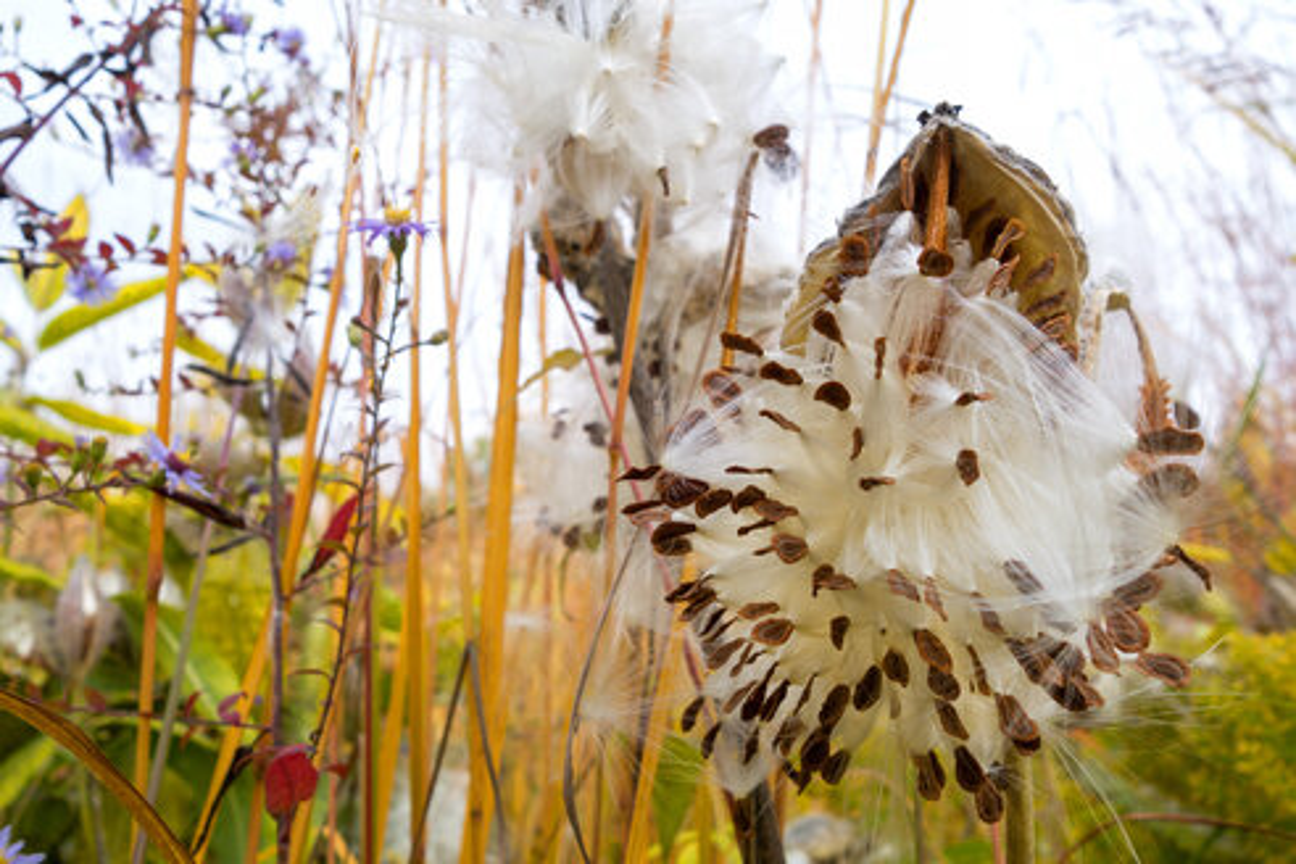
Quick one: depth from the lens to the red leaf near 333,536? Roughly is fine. approx. 38 centimeters
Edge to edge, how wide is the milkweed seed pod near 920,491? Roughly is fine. approx. 10 centimeters
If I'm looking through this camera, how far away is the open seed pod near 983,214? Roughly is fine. approx. 28 centimeters
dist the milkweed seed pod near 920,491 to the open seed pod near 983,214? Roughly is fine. approx. 6 centimeters
